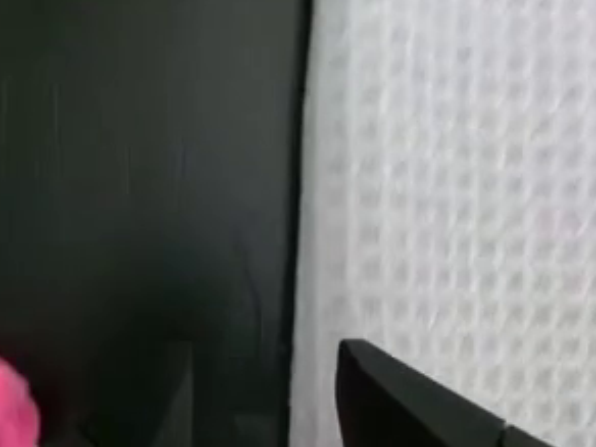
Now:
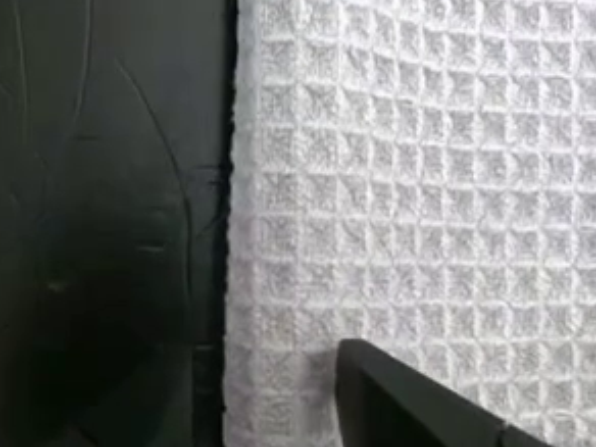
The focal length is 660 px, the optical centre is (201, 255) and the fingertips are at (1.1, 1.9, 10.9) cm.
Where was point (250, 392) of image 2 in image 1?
out of view
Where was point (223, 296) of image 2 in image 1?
[290, 352]
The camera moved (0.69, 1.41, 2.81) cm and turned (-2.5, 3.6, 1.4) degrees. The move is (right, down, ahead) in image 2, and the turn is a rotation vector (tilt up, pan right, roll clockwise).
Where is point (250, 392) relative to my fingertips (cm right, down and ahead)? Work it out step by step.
Same point in image 1: out of view, so can't triangulate
Depth ≈ 11.7 cm
Right of the camera = (x - centre x) × depth / focal length = (250 - 201) × 11.7 / 660 = 0.9 cm
Down from the camera = (y - centre y) × depth / focal length = (392 - 255) × 11.7 / 660 = 2.4 cm
From the fingertips = (right, down, depth) - fingertips = (0.9, 2.4, 11.7) - (1.1, 1.9, 10.9) = (-0.2, 0.5, 0.8) cm
Would closing now pinch that exact spot? maybe
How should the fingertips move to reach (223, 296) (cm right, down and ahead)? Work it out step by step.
Same point in image 1: (290, 352)
Lens distortion: small
Corrected for the turn = (290, 352) rotated by (2.5, -3.6, -1.4) degrees = (250, 321)
Parallax in x = 250 - 223 = 27 px
Pixels from centre = 250 - 201 = 49 px
Depth = (focal length × move right - pixels from centre × move ahead) / parallax = (660 × 0.69 - 49 × 2.81) / 27 = (455.4 - 137.69) / 27 = 317.71 / 27 = 11.8 cm
Right of the camera = (x - centre x) × depth / focal length = (223 - 201) × 11.8 / 660 = 0.4 cm
Down from the camera = (y - centre y) × depth / focal length = (296 - 255) × 11.8 / 660 = 0.7 cm
From the fingertips = (right, down, depth) - fingertips = (0.4, 0.7, 11.8) - (1.1, 1.9, 10.9) = (-0.7, -1.2, 0.9) cm
Would closing now pinch that exact spot? maybe
